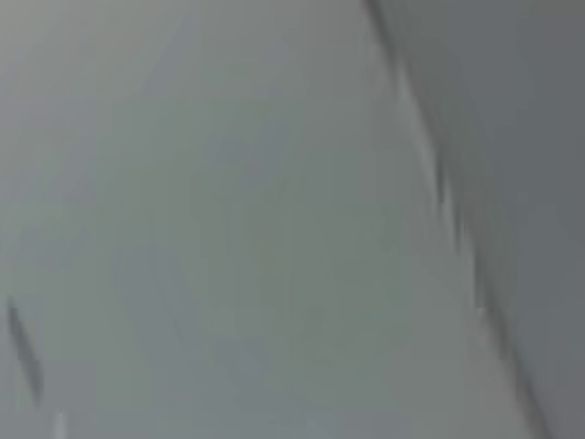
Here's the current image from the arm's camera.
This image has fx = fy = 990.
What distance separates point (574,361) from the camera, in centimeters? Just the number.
82.2
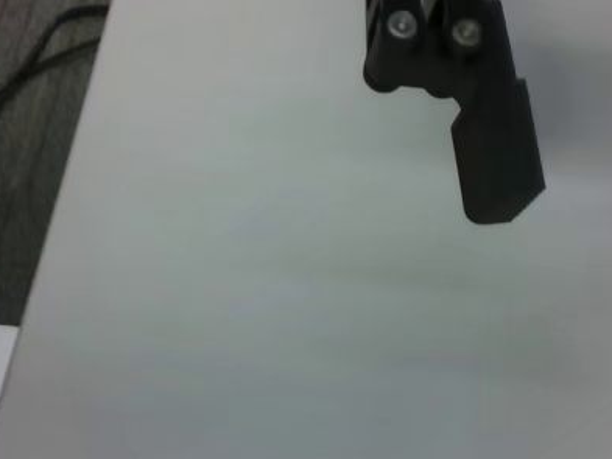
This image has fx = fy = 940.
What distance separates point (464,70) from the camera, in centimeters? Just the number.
15.0
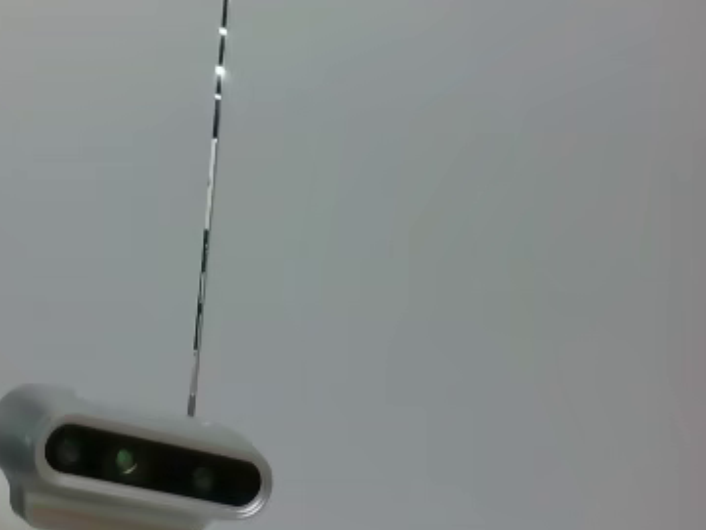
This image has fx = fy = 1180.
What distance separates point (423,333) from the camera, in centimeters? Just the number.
86.0
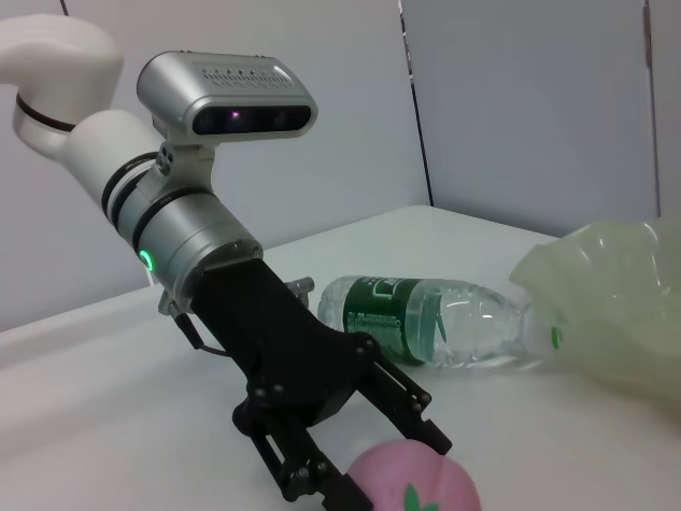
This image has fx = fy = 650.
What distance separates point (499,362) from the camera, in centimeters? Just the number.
44.1
